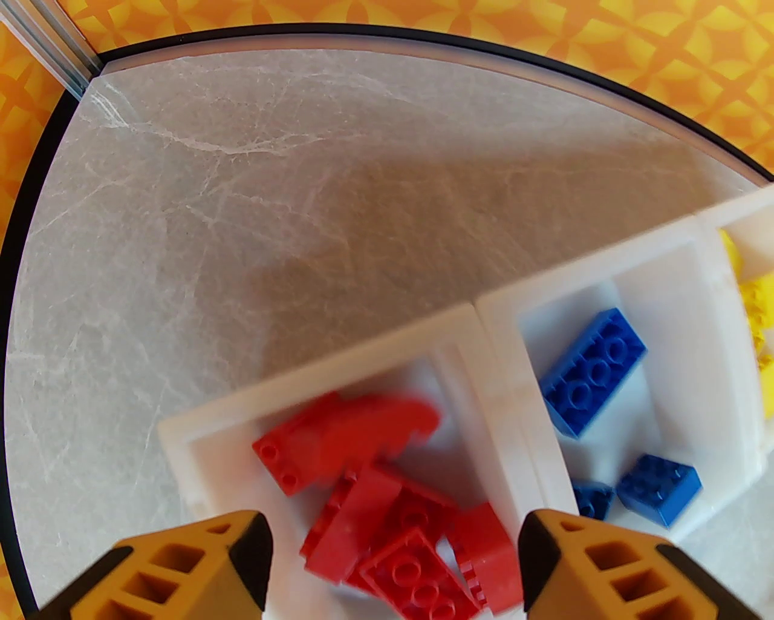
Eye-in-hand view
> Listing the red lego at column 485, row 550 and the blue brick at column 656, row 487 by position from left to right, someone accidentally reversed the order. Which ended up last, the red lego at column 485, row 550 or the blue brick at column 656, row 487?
the red lego
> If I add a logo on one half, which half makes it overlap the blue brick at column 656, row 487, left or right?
right
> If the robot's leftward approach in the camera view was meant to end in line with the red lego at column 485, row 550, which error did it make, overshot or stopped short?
overshot
